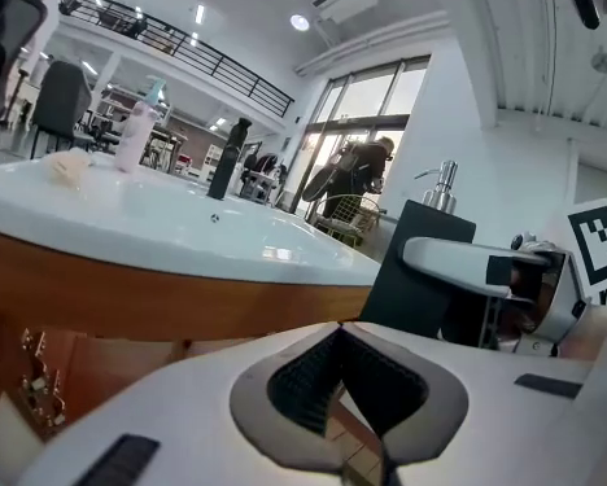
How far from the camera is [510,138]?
4.187ft

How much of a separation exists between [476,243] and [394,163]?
5.202 ft

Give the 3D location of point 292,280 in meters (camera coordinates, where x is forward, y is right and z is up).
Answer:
(0.215, -0.012, -0.041)

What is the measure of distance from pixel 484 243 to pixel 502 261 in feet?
7.515

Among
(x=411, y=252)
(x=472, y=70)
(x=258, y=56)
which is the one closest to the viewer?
(x=411, y=252)

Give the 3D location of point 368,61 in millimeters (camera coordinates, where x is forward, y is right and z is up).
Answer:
(3381, 1399, 4352)

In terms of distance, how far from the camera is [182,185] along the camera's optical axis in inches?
16.10

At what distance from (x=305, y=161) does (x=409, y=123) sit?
2.889 metres

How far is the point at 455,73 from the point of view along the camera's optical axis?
1.746m

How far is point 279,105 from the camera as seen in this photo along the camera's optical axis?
5.400m

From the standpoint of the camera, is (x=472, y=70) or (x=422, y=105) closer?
(x=472, y=70)

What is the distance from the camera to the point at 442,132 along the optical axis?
196.0cm

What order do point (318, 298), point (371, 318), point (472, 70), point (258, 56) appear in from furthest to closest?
1. point (258, 56)
2. point (472, 70)
3. point (318, 298)
4. point (371, 318)

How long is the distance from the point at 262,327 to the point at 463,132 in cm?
293.7

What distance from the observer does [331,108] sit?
4.450 meters

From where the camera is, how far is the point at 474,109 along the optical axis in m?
1.596

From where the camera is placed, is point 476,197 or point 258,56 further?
point 258,56

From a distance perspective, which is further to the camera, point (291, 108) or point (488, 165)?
point (291, 108)

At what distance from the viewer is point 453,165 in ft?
0.491

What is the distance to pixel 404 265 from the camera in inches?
5.28

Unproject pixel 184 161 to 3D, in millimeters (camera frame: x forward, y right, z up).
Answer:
(6261, -4288, 2773)

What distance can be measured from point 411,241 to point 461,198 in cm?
243.9

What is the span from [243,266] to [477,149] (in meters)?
2.768
